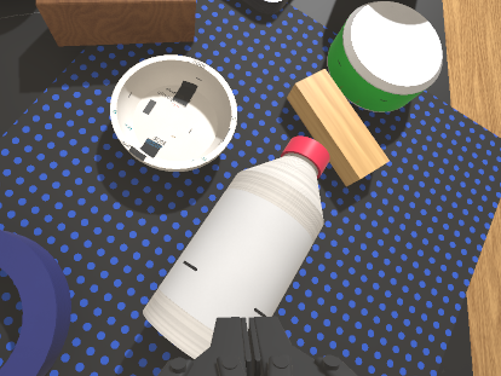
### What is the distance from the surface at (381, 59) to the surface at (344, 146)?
About 7.3 cm

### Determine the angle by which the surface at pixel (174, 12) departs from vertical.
About 0°

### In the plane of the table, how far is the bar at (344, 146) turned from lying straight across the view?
About 57°

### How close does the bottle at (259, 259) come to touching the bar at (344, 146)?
About 2.5 cm

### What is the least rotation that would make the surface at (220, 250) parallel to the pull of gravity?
About 61°

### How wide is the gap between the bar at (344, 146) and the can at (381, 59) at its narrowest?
About 1.2 cm

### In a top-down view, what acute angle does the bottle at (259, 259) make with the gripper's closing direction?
About 56°

